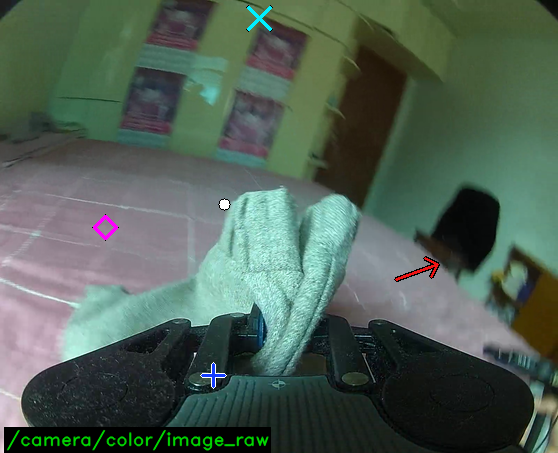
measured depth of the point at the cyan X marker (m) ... 1.35
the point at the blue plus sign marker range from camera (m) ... 0.06
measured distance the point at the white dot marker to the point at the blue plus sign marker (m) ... 0.59
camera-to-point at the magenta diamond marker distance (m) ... 0.37
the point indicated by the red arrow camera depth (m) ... 0.70
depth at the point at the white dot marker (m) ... 0.63
